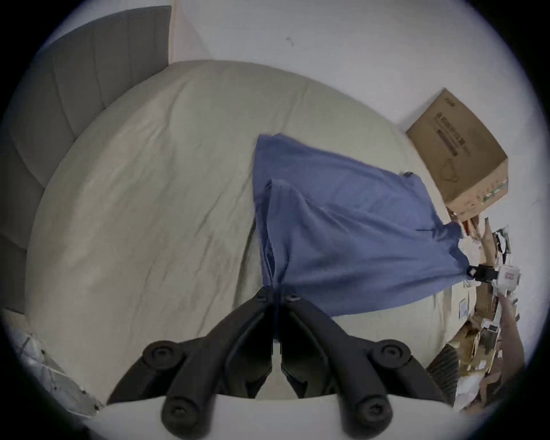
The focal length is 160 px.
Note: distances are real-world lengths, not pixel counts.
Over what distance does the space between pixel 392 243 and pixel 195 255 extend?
342 mm

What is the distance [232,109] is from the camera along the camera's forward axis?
307 millimetres

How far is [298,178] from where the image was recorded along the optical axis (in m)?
0.26

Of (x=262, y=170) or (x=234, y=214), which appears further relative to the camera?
(x=262, y=170)

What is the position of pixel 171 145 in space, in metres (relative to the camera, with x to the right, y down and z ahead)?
(-0.182, -0.131, 0.227)

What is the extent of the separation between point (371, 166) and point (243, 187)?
13.00 inches

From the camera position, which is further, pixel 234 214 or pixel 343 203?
pixel 343 203

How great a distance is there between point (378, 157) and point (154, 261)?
1.842 feet

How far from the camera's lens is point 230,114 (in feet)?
0.98

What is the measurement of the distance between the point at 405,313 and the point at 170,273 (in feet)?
1.33

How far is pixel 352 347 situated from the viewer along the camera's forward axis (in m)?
0.05

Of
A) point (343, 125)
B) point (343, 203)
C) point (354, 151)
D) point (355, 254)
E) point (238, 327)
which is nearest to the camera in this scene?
point (238, 327)

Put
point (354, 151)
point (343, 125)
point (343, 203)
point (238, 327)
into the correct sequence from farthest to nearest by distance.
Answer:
1. point (343, 125)
2. point (354, 151)
3. point (343, 203)
4. point (238, 327)

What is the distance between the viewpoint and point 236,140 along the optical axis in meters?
0.27

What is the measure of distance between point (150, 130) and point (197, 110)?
0.11 meters

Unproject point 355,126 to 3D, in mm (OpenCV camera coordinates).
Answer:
(273, -322, 450)

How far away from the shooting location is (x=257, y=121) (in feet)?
1.00

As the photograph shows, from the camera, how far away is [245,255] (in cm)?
19.2

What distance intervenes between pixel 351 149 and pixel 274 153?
8.83 inches

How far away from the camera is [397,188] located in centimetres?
34.7

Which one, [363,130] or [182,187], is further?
[363,130]

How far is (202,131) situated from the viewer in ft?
0.84

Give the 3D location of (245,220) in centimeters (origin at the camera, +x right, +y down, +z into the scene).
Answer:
(-3.9, -0.1, 21.0)
